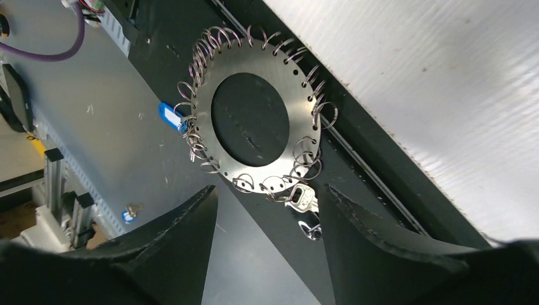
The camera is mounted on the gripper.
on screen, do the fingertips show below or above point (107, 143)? below
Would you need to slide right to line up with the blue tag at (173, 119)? no
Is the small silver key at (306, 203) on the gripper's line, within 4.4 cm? no
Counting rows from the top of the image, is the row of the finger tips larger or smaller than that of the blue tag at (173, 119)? larger
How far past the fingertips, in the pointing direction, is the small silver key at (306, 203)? 3.9 cm
